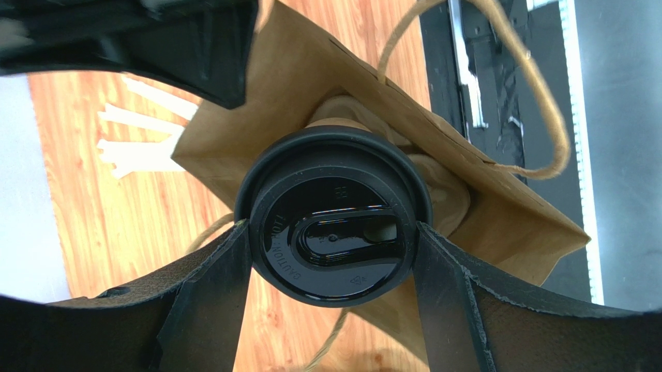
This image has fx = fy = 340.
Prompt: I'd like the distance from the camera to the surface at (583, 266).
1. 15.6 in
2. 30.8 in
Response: 1

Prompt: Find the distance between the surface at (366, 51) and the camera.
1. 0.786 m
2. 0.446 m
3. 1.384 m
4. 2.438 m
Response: 2

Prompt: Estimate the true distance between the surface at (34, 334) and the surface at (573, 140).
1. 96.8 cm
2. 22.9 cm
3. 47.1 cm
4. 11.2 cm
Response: 3

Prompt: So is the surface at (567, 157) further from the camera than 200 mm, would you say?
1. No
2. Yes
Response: 2

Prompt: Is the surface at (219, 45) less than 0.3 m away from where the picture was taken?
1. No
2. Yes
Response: 2

